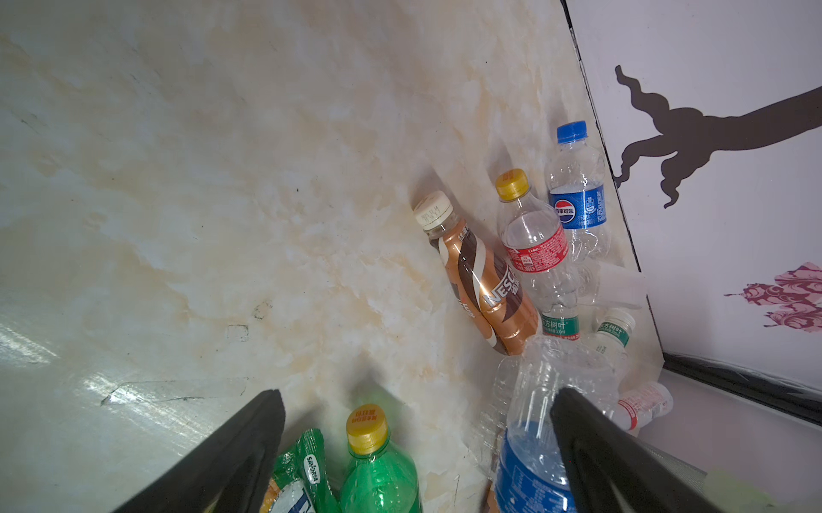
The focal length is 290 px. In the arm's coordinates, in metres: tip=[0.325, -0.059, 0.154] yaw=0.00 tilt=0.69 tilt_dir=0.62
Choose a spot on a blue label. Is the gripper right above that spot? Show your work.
Blue label: pixel (580, 207)
Going straight down, the gripper lands at: (303, 303)
Offset right in the image ≈ 0.298 m
Offset up in the image ≈ 0.069 m
Image right, in the arm's axes = (cos(yaw), sin(yaw)) = (cos(0.00), sin(0.00)) = (1.000, 0.000)
Image up, in the arm's axes = (-sin(yaw), cos(yaw)) = (0.000, 1.000)
Move = offset right × image right + offset up × image up = 0.298 × (1.000, 0.000) + 0.069 × (0.000, 1.000) = (0.298, 0.069) m
Target = tip + move = (0.325, -0.059) + (0.298, 0.069) = (0.623, 0.010) m
Length of the move = √(0.298² + 0.069²) = 0.306 m
Lined up (within 0.02 m)? 0.306 ≥ 0.02, so no
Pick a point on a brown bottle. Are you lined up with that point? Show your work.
Brown bottle: pixel (489, 294)
Going straight down, the gripper lands at: (303, 303)
Offset right in the image ≈ 0.143 m
Offset up in the image ≈ -0.004 m
Image right, in the arm's axes = (cos(yaw), sin(yaw)) = (cos(0.00), sin(0.00)) = (1.000, 0.000)
Image up, in the arm's axes = (-sin(yaw), cos(yaw)) = (0.000, 1.000)
Move = offset right × image right + offset up × image up = 0.143 × (1.000, 0.000) + (-0.004) × (0.000, 1.000) = (0.143, -0.004) m
Target = tip + move = (0.325, -0.059) + (0.143, -0.004) = (0.468, -0.063) m
Length of the move = √(0.143² + (-0.004)²) = 0.143 m
Lined up (within 0.02 m)? 0.143 ≥ 0.02, so no
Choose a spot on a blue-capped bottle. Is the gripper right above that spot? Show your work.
Blue-capped bottle: pixel (578, 173)
Going straight down, the gripper lands at: (303, 303)
Offset right in the image ≈ 0.295 m
Offset up in the image ≈ 0.106 m
Image right, in the arm's axes = (cos(yaw), sin(yaw)) = (cos(0.00), sin(0.00)) = (1.000, 0.000)
Image up, in the arm's axes = (-sin(yaw), cos(yaw)) = (0.000, 1.000)
Move = offset right × image right + offset up × image up = 0.295 × (1.000, 0.000) + 0.106 × (0.000, 1.000) = (0.295, 0.106) m
Target = tip + move = (0.325, -0.059) + (0.295, 0.106) = (0.620, 0.047) m
Length of the move = √(0.295² + 0.106²) = 0.313 m
Lined up (within 0.02 m)? 0.313 ≥ 0.02, so no
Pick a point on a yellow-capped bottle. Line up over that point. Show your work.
Yellow-capped bottle: pixel (381, 488)
Going straight down, the gripper lands at: (303, 303)
Offset right in the image ≈ 0.040 m
Offset up in the image ≈ -0.127 m
Image right, in the arm's axes = (cos(yaw), sin(yaw)) = (cos(0.00), sin(0.00)) = (1.000, 0.000)
Image up, in the arm's axes = (-sin(yaw), cos(yaw)) = (0.000, 1.000)
Move = offset right × image right + offset up × image up = 0.040 × (1.000, 0.000) + (-0.127) × (0.000, 1.000) = (0.040, -0.127) m
Target = tip + move = (0.325, -0.059) + (0.040, -0.127) = (0.365, -0.186) m
Length of the move = √(0.040² + (-0.127)²) = 0.133 m
Lined up already (within 0.02 m)? 0.133 ≥ 0.02, so no
